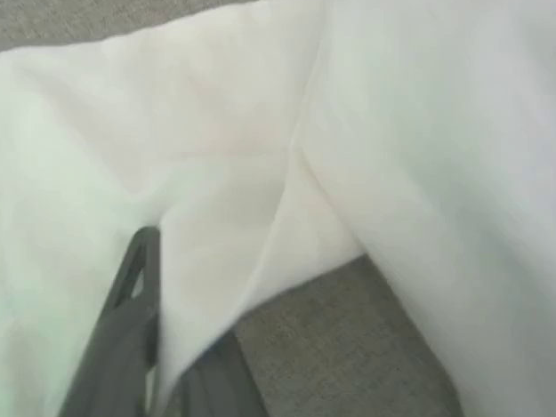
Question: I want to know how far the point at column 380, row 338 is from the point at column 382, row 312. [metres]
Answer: 0.006 metres

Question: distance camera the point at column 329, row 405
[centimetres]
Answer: 10.5 centimetres

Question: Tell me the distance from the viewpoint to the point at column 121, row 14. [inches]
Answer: 5.1 inches

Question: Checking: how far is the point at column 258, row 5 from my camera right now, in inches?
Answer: 5.5 inches

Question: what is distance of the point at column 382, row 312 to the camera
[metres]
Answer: 0.115 metres

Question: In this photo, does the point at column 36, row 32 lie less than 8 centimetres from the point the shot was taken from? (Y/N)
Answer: N

